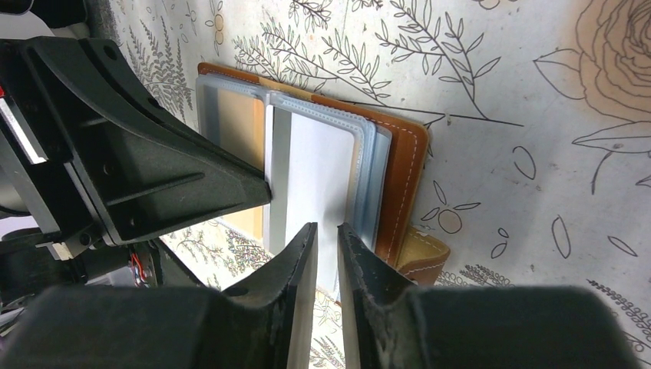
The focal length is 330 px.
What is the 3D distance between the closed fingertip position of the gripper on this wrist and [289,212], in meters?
0.032

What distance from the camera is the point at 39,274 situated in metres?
0.367

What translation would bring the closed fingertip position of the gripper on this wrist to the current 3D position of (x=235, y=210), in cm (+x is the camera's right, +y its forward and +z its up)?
(-4.9, 2.7, 0.7)

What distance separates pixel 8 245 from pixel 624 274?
513 mm

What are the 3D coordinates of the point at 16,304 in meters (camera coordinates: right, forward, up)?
(-0.338, 0.356, -0.126)

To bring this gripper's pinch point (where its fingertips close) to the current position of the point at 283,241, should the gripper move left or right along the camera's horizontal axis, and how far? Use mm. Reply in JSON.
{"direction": "left", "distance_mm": 24}

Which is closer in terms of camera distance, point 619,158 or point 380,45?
point 619,158

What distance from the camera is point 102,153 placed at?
0.161 m

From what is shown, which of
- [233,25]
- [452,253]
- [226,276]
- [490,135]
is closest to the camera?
[490,135]

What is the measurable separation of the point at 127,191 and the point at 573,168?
18.7 cm

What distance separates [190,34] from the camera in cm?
22.1

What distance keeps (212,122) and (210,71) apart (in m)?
0.034

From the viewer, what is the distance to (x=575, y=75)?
0.087 meters

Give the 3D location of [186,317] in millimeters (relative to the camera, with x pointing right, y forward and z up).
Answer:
(-13, 31, -12)

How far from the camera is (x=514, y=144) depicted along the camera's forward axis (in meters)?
0.101

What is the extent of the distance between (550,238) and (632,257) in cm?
1.9

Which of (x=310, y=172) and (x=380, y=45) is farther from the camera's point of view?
(x=310, y=172)

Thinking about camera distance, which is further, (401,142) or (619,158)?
(401,142)

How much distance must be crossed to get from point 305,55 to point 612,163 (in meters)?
0.120

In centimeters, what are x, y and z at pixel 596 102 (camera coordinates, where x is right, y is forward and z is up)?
(6.9, 8.5, 2.2)

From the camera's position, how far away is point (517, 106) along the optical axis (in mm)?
98

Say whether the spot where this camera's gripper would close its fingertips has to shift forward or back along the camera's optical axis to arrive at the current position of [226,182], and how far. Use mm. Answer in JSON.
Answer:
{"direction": "forward", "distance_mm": 22}

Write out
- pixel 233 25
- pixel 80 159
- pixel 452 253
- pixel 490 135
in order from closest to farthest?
pixel 490 135
pixel 452 253
pixel 80 159
pixel 233 25

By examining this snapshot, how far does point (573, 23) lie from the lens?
0.084m

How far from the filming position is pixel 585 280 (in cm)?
9.7

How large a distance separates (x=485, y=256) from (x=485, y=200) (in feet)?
0.068

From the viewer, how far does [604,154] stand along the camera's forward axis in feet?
0.284
